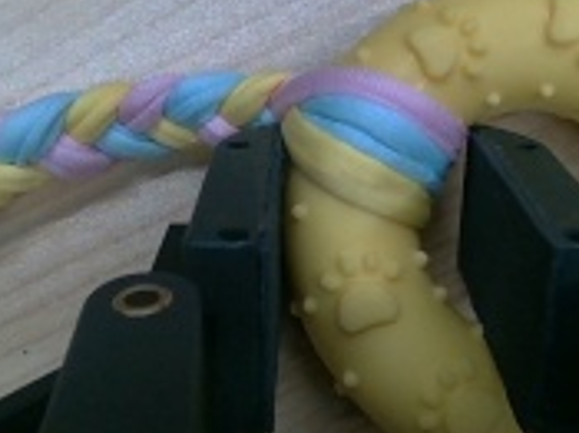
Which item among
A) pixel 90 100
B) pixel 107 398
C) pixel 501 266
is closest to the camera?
pixel 107 398

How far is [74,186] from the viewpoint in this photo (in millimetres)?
114

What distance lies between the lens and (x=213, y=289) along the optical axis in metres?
0.071

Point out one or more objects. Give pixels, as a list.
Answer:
- pastel braided rope (100, 120)

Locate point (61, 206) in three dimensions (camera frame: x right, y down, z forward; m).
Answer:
(-0.036, -0.002, 0.114)

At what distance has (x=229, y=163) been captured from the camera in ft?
0.274

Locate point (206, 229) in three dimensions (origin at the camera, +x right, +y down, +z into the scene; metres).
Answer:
(-0.008, 0.001, 0.072)

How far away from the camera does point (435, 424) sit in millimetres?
82

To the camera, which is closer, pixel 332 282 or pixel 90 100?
pixel 332 282

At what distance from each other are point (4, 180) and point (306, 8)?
54 millimetres

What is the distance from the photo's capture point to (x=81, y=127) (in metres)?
0.105

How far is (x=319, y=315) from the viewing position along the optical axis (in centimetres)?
8.4

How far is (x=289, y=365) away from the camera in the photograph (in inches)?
4.36

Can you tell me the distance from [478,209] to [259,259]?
3.0 cm

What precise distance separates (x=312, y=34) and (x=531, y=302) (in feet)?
0.202

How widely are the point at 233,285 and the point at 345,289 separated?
17 mm

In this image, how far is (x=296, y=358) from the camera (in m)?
0.111
